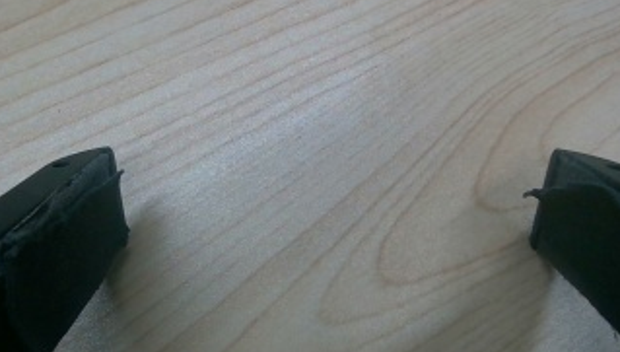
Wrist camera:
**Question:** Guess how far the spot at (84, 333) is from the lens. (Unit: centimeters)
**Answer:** 9.0 cm

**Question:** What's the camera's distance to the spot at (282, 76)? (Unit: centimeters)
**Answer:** 11.5 cm

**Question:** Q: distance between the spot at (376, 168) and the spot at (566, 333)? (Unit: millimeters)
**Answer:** 56 mm

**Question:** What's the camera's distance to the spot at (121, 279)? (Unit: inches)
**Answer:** 3.7 in

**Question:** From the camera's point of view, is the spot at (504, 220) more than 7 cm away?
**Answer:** yes

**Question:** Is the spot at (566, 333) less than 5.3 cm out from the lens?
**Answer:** no

